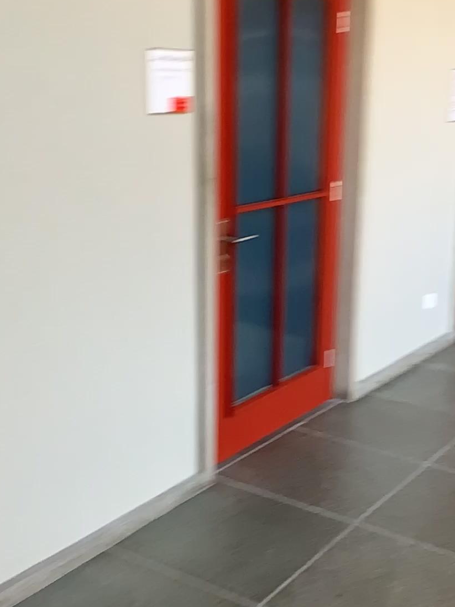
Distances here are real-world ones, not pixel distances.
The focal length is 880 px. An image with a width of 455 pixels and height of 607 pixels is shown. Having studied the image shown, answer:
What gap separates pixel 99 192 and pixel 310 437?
1.76 meters

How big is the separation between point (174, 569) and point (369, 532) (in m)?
0.76

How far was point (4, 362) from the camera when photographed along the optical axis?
2654 mm

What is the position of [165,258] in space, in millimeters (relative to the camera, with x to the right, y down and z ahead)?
(-225, -163, 3223)

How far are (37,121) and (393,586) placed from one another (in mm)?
1860

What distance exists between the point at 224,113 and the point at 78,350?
1.12 metres

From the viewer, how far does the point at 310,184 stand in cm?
437

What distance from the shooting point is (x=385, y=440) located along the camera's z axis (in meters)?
4.08

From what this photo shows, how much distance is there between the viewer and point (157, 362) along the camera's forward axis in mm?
3265

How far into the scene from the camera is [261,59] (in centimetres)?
364

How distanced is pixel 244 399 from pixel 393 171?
149cm

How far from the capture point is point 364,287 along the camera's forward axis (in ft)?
15.0

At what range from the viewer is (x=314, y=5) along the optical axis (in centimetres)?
397

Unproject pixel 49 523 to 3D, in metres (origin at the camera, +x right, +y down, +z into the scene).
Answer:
(-0.59, 0.73, 2.91)

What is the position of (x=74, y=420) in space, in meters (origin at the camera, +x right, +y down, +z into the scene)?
(-0.51, 0.39, 2.94)

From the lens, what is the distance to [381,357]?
4.82 m

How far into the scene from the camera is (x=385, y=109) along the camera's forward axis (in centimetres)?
439
